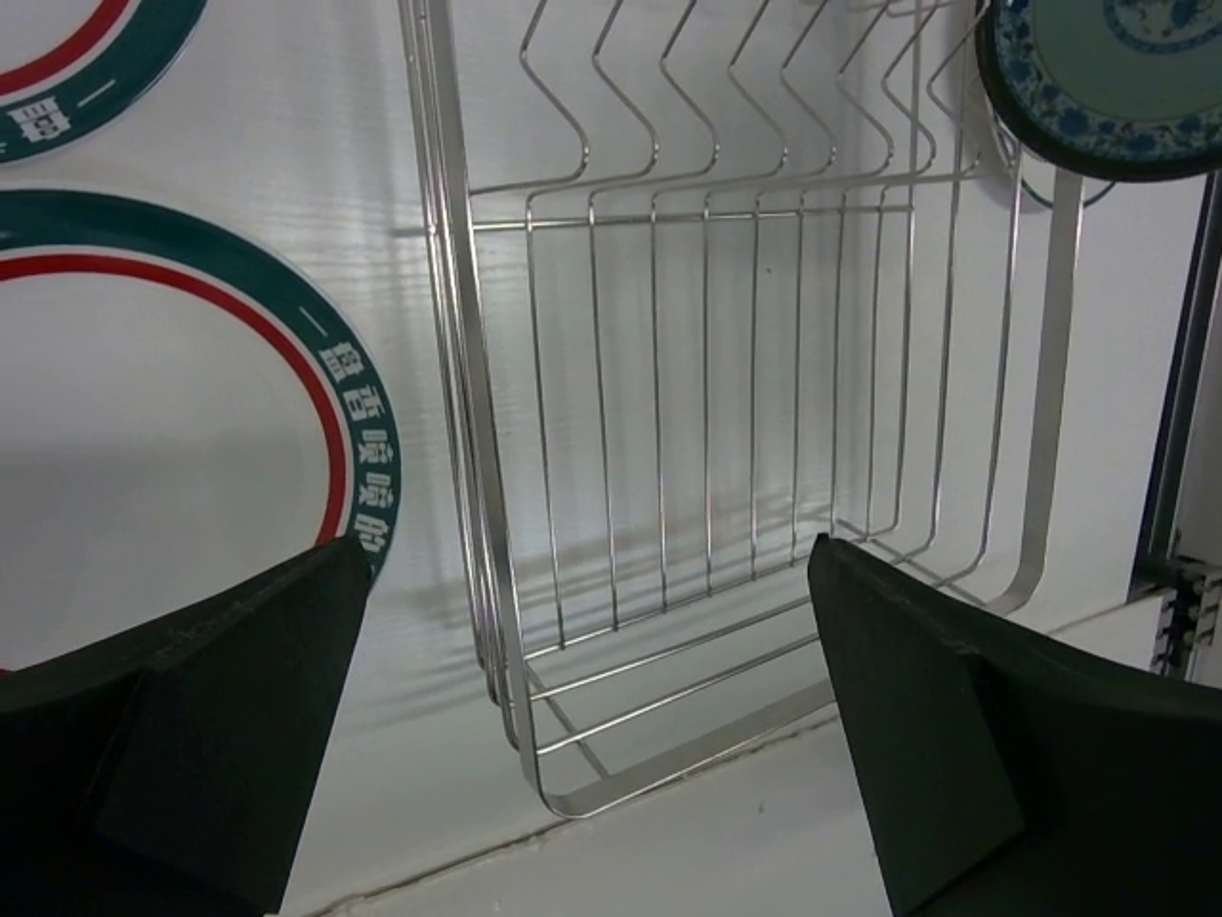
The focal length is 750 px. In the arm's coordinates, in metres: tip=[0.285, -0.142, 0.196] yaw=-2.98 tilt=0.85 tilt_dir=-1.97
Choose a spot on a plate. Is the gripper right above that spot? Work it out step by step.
Plate: pixel (79, 58)
Spot straight below the gripper: (368, 439)
Gap right in the picture ≈ -0.081 m
Gap up in the picture ≈ 0.130 m
Picture right, in the arm's axes = (cos(yaw), sin(yaw)) = (cos(-2.98), sin(-2.98)) = (-0.987, -0.161)
Picture up, in the arm's axes = (-sin(yaw), cos(yaw)) = (0.161, -0.987)
Move = gap right * picture right + gap up * picture up = -0.081 * (-0.987, -0.161) + 0.130 * (0.161, -0.987) = (0.101, -0.115) m
Target = tip + move = (0.285, -0.142) + (0.101, -0.115) = (0.386, -0.257) m
Distance to move = sqrt(0.101^2 + (-0.115)^2) = 0.153 m
Lined up (within 0.02 m)? 0.153 >= 0.02, so no
